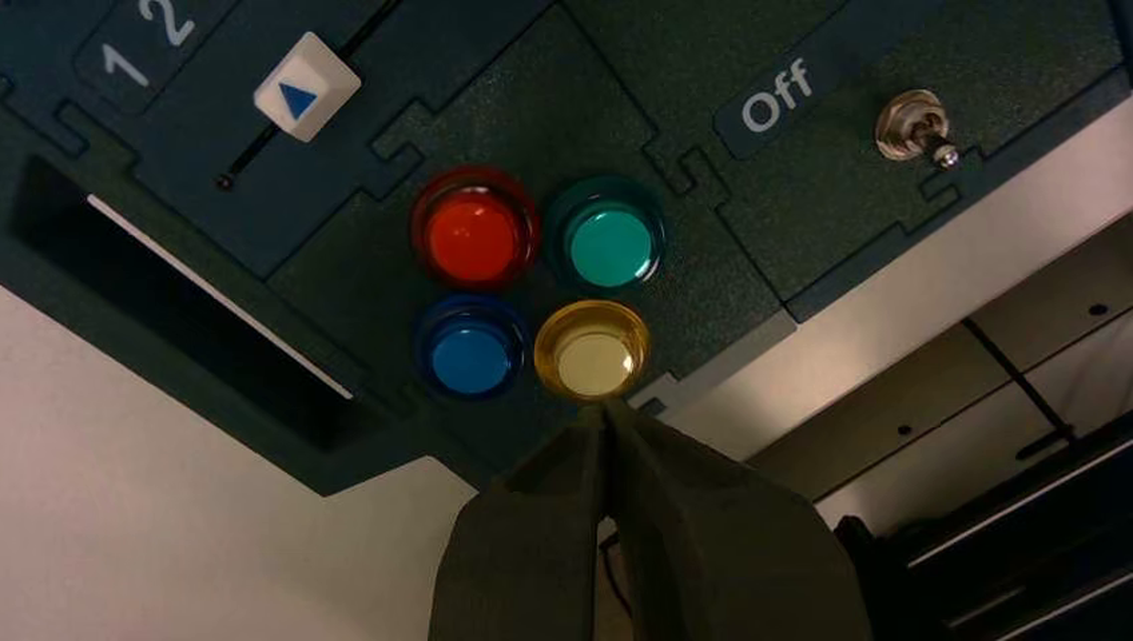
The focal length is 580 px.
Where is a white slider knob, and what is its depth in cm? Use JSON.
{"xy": [305, 87], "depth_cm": 11.5}
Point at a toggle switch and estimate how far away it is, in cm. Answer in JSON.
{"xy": [917, 127], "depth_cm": 13.8}
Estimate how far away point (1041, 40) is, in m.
0.138
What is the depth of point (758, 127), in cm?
14.1
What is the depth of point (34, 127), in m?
0.128
